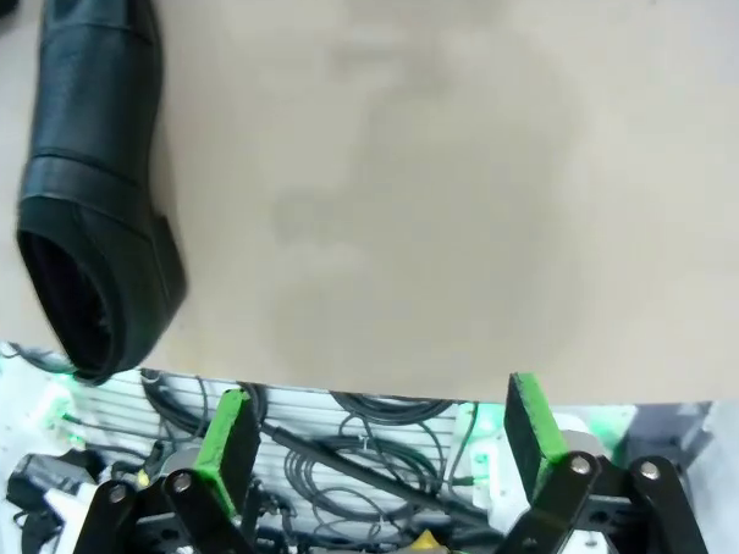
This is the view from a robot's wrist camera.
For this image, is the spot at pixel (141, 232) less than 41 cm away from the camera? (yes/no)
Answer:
yes
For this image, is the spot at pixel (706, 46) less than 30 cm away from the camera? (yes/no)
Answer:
yes
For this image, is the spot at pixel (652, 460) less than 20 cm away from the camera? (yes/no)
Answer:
yes
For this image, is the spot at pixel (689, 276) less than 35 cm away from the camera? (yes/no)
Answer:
yes
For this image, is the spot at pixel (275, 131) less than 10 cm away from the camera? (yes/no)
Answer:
no
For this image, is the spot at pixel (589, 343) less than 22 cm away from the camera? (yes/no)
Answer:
no
